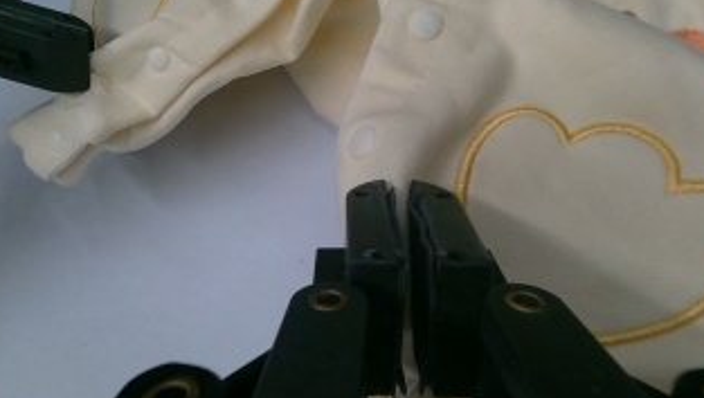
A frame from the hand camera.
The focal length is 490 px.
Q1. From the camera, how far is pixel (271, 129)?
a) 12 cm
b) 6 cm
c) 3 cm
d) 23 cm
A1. d

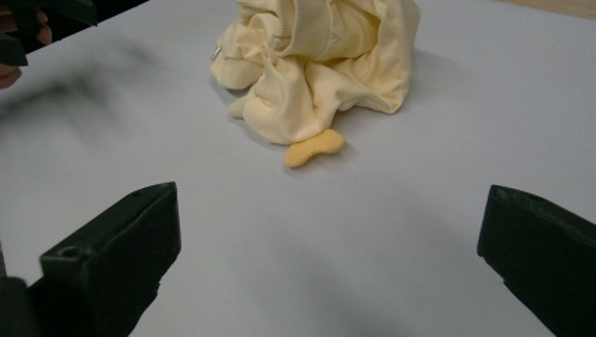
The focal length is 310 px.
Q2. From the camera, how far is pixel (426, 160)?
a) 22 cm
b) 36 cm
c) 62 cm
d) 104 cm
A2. a

